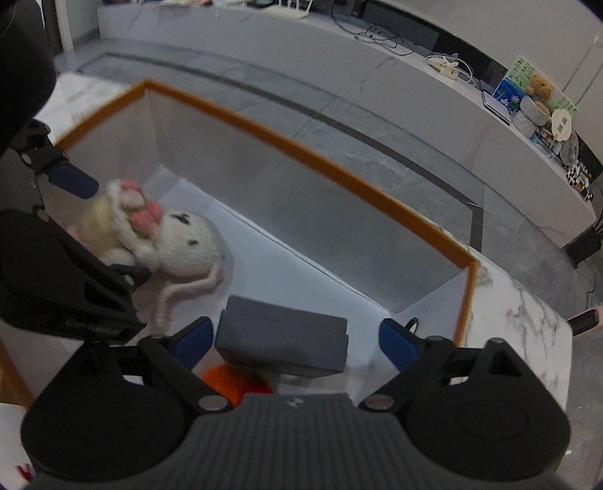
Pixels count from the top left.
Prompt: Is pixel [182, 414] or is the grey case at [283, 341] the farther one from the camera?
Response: The more distant is the grey case at [283, 341].

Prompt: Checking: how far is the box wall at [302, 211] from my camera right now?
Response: The camera is 22.4 centimetres from the box wall at [302, 211].

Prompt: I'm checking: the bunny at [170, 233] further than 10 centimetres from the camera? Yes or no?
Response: Yes

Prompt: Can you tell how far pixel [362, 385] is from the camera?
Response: Looks like 22.2 centimetres.

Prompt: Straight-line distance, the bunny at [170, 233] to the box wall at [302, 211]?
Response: I get 10.4 centimetres.

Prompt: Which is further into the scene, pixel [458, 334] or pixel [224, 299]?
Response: Pixel [224, 299] is deeper.

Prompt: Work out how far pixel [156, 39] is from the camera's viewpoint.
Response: Close to 121.1 centimetres.

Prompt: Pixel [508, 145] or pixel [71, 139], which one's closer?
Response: Looks like pixel [71, 139].

